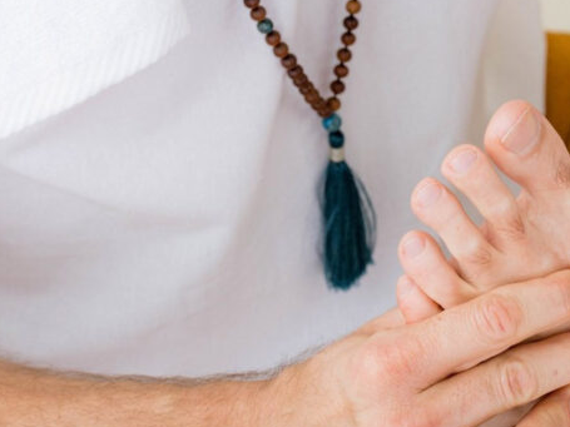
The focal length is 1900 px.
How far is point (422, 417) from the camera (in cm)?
64.5
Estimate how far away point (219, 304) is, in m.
0.841
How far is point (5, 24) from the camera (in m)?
0.702
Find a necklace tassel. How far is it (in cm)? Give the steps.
Location: (346, 221)
Opposite edges: (336, 129), (350, 287)
Apparent size = √((350 − 336)² + (287 − 129)²) = 159 px
Physical size ≈ 7.0 cm
Depth = focal length × physical size ÷ apparent size = 1900 × 7.0 ÷ 159 = 83.6 cm
